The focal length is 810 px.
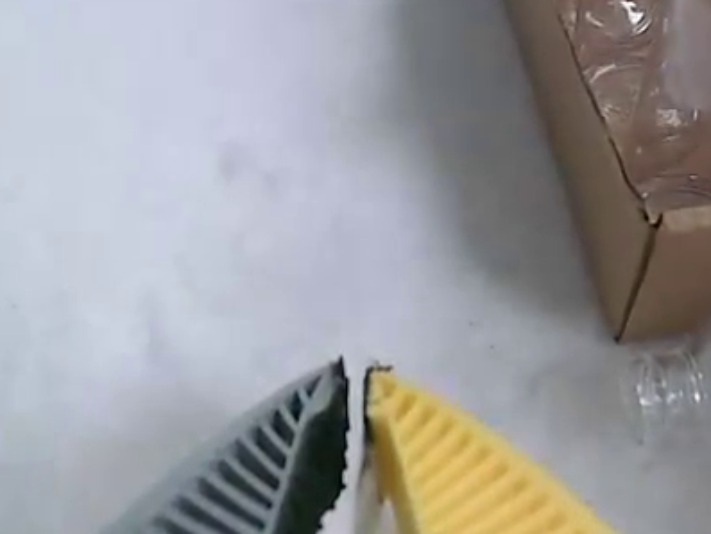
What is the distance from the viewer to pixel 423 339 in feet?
0.649

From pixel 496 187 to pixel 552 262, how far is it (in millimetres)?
27

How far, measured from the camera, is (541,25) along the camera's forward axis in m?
0.206

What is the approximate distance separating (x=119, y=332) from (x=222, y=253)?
3.3cm

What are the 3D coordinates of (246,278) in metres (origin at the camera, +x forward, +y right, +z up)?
(0.214, -0.029, -0.003)

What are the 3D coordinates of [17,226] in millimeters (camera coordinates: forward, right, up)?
(234, -95, 12)

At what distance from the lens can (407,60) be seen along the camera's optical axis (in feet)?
0.798

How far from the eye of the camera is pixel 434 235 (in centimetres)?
21.1

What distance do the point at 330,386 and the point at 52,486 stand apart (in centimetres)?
10.1

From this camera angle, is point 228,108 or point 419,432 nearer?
point 419,432

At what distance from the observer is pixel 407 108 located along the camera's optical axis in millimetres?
234

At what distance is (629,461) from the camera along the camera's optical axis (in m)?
0.176

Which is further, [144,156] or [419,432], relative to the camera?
[144,156]

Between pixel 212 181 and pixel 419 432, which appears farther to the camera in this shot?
pixel 212 181

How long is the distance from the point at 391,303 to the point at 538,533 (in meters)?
0.112

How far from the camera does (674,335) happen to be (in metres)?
0.188

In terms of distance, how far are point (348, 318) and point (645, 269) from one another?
7.6 centimetres

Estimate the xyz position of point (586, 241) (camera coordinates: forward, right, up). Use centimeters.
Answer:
(19.9, 5.8, 0.6)

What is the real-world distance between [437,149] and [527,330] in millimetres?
60

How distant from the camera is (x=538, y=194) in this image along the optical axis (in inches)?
8.37

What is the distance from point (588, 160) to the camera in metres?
0.183
